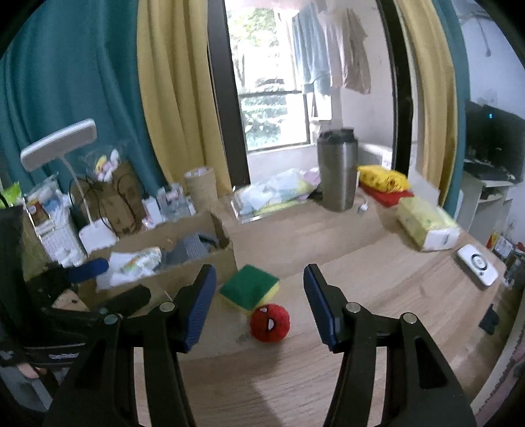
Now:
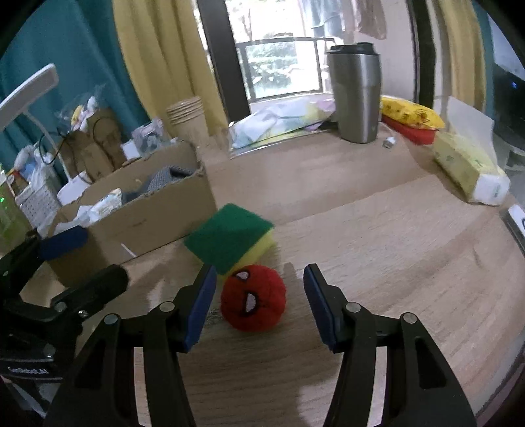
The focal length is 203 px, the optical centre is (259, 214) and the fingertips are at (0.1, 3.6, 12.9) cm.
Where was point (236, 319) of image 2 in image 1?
[262, 334]
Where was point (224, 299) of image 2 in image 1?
[252, 324]
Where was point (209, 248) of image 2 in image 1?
[236, 294]
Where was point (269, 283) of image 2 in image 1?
[280, 313]
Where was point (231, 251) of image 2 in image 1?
[252, 296]
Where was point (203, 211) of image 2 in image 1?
[229, 270]
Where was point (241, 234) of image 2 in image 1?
[257, 285]
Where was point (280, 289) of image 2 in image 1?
[286, 316]
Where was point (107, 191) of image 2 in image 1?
[143, 246]
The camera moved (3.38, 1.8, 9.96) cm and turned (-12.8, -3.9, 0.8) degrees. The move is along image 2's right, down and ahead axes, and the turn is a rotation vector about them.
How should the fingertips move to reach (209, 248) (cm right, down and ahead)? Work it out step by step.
Same point in image 1: (236, 294)
Lens distortion: small
Corrected for the turn = (236, 294) rotated by (12.8, 3.9, -0.8) degrees = (252, 245)
Shift in x = 252 - 209 = 43 px
Pixels from centre = 252 - 259 = -7 px
Depth = (focal length × move right - pixels from centre × move ahead) / shift = (203 × 3.38 - (-7) × 9.96) / 43 = (686.14 - (-69.72)) / 43 = 755.86 / 43 = 17.6 cm
Right of the camera ≈ -4.5 cm
Down from the camera ≈ 3.0 cm
From the fingertips = (right, down, depth) - fingertips = (-4.5, 3.0, 17.6) - (0.1, 3.6, 12.9) = (-4.6, -0.6, 4.7) cm
Would the fingertips close on that exact spot? no
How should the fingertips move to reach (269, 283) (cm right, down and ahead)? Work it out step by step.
Same point in image 1: (280, 313)
Lens distortion: too large to triangulate
Estimated depth ≈ 12.8 cm
Right of the camera ≈ 0.7 cm
Down from the camera ≈ 4.6 cm
From the fingertips = (right, down, depth) - fingertips = (0.7, 4.6, 12.8) - (0.1, 3.6, 12.9) = (0.6, 1.0, -0.1) cm
Would the fingertips close on that exact spot? yes
